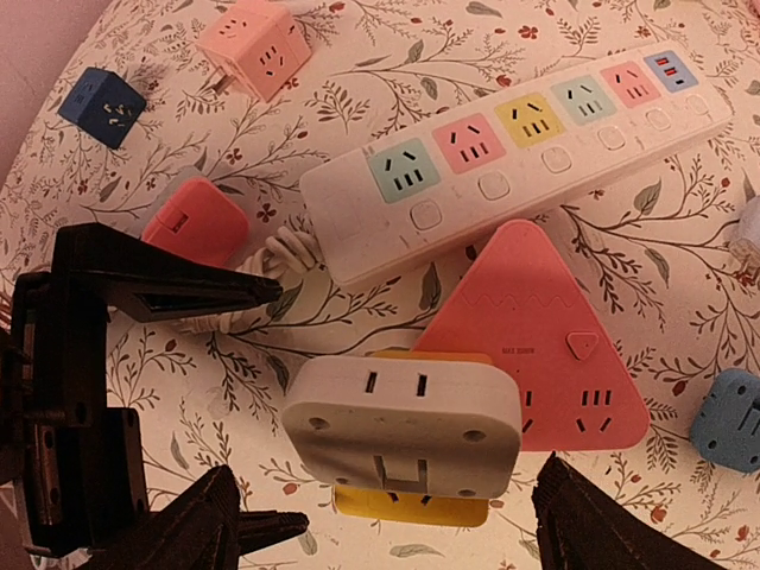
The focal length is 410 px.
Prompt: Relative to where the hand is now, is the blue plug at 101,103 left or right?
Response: left

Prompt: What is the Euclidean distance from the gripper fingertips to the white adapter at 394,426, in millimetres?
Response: 17mm

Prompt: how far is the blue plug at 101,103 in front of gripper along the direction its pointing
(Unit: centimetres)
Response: 26.5cm

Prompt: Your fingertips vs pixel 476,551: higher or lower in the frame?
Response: higher

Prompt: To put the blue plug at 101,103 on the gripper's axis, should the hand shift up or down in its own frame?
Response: up

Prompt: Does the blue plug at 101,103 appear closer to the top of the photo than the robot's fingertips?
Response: yes

